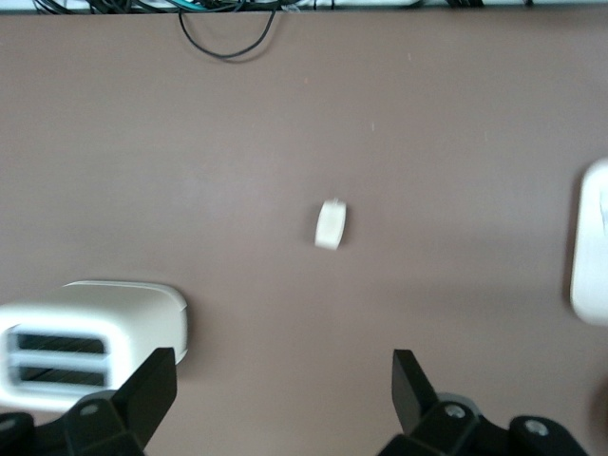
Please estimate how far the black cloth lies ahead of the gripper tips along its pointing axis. Black cloth not visible.
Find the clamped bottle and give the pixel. No clamped bottle visible.
